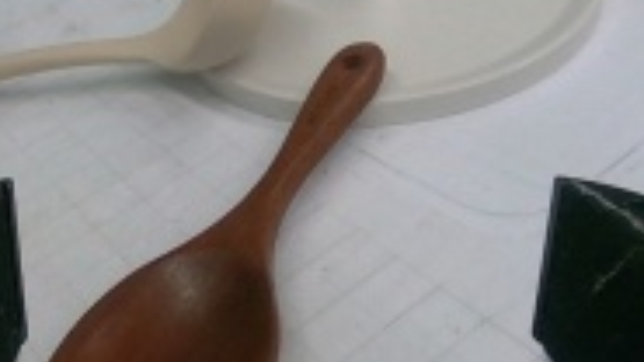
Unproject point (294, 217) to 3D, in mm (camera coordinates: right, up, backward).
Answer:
(-12, -14, -290)

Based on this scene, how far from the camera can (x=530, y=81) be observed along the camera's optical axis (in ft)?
1.093

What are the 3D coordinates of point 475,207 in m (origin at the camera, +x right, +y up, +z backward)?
(0.054, -0.010, -0.285)

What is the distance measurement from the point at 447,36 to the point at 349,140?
0.236ft

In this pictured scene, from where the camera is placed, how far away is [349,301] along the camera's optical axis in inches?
10.14

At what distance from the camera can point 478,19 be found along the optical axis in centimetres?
35.8

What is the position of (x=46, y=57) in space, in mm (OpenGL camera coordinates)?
(-139, 63, -368)

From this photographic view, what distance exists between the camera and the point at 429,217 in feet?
0.928

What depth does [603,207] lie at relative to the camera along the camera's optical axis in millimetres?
95

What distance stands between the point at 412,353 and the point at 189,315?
0.071 metres

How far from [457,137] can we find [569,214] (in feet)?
0.703

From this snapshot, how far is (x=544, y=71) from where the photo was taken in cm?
33.5

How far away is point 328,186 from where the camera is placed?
0.989 ft

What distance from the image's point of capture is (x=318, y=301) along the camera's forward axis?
0.259 metres

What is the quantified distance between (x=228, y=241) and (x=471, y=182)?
97 millimetres

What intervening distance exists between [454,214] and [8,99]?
0.240 meters

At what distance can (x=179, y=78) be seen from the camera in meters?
0.375
